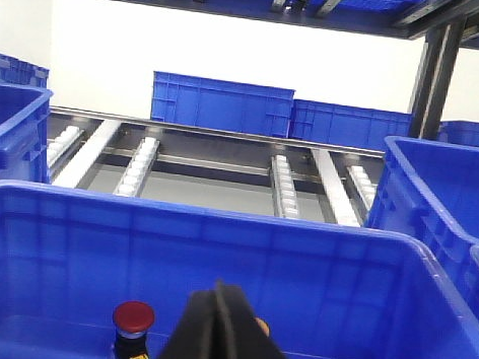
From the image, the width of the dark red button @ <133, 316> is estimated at 0.037 m.
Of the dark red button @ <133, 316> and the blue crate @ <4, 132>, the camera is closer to the dark red button.
